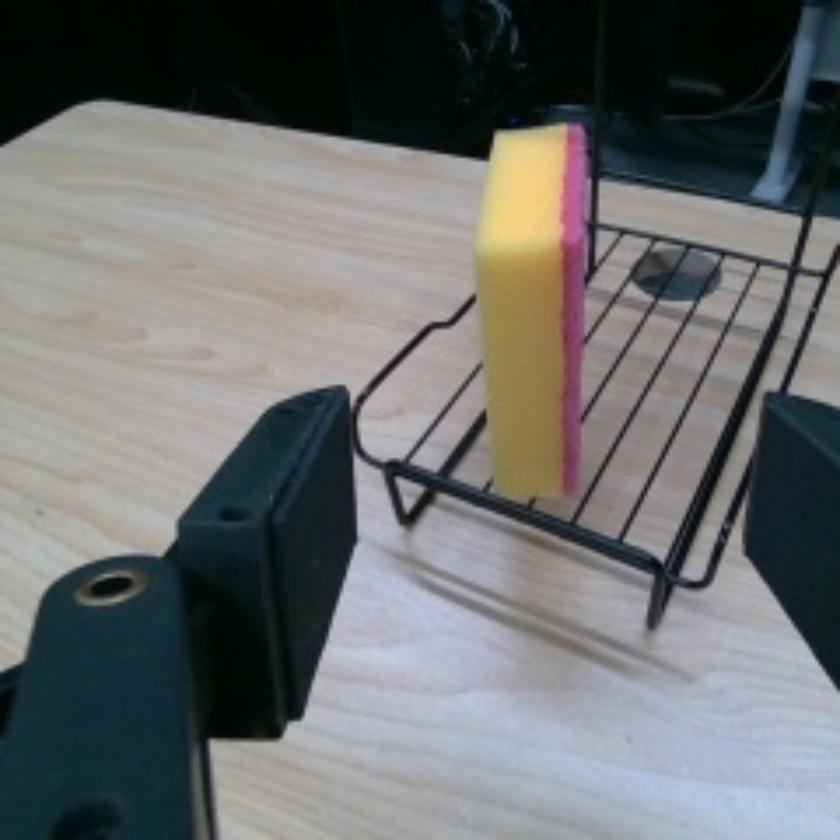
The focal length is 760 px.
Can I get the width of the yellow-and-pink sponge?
approx. 1.2 inches
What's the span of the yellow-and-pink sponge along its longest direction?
approx. 4.9 inches
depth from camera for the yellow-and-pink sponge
approx. 8.6 inches
